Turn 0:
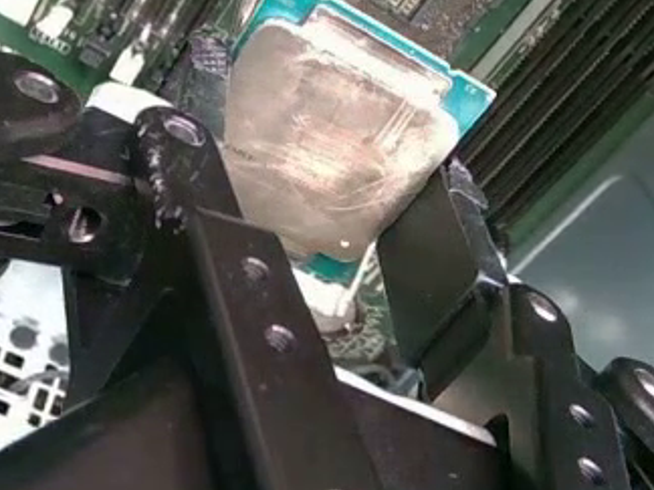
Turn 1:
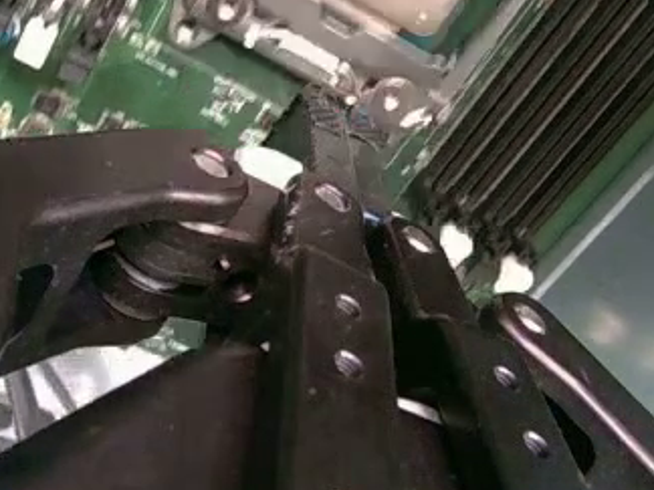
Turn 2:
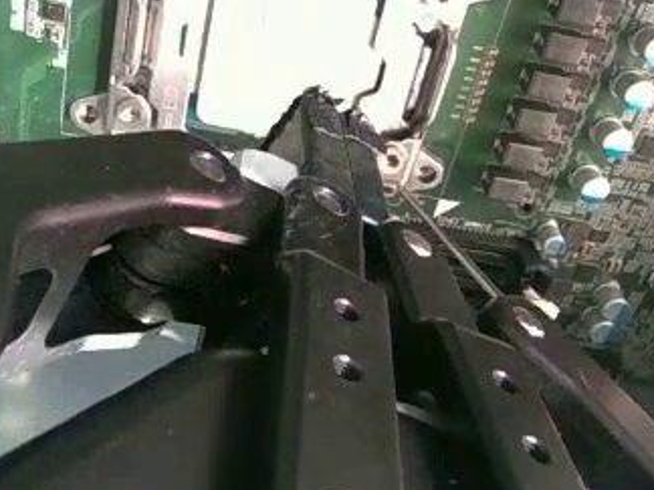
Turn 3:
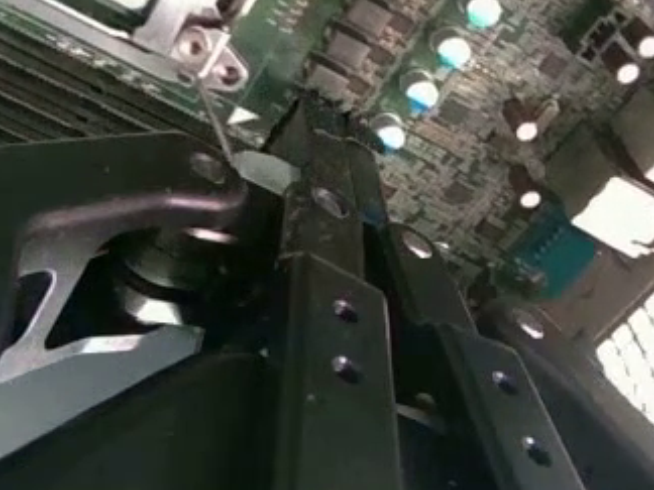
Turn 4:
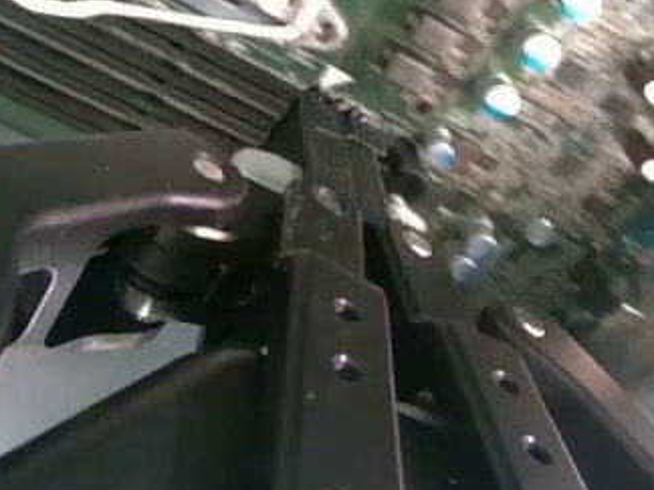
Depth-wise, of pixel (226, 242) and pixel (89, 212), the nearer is pixel (89, 212).
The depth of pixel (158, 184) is 3.9 in.
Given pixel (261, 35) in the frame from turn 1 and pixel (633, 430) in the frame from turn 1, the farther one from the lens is pixel (261, 35) in the frame from turn 1.
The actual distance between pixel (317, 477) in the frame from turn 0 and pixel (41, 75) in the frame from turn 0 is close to 2.6 in.
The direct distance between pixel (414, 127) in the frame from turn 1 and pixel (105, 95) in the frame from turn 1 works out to 3.1 in.
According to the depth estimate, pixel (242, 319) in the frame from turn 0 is 3.1 in from the camera.
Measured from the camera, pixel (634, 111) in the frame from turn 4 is 8.1 in away.
